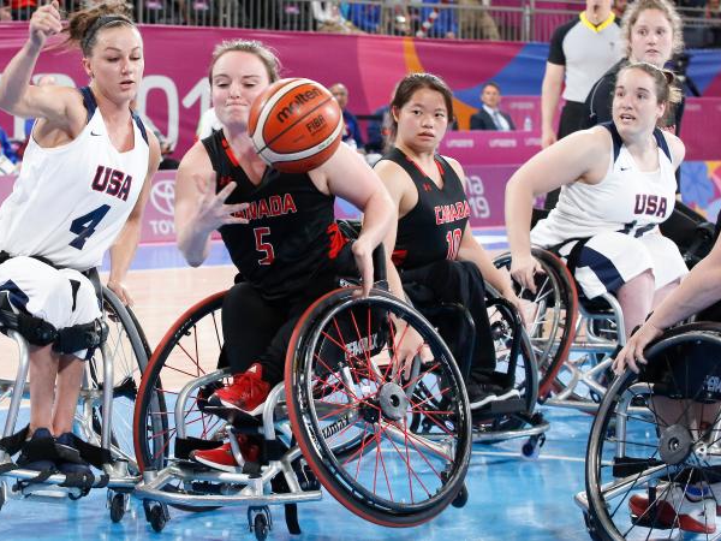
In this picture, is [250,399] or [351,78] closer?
[250,399]

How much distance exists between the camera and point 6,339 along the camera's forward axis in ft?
23.8

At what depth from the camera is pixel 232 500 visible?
3674mm

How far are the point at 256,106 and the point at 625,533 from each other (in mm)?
1656

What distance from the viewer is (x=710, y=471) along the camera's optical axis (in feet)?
12.1

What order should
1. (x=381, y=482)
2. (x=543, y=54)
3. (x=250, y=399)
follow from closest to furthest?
(x=250, y=399), (x=381, y=482), (x=543, y=54)

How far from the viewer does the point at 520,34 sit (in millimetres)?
16901

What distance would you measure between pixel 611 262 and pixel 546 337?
50cm

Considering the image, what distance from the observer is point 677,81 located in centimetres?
563

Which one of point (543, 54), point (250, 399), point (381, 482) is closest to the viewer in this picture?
point (250, 399)

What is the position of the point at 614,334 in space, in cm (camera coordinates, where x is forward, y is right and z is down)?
(568, 108, 27)

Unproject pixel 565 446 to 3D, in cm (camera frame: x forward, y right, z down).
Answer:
(529, 81, 70)

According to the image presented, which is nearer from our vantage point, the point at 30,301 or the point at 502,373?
the point at 30,301

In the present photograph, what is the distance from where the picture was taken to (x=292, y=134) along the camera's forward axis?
3685mm

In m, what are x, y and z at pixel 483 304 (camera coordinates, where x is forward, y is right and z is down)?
(4.56, 0.42, 0.12)

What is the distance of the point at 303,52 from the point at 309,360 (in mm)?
11178

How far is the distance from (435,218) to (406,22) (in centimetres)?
1124

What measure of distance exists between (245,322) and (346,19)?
12.0m

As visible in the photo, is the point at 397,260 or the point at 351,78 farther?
the point at 351,78

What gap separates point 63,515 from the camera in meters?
4.17

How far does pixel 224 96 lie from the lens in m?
4.01

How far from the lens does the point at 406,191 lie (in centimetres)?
475

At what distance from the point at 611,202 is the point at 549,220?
314 mm
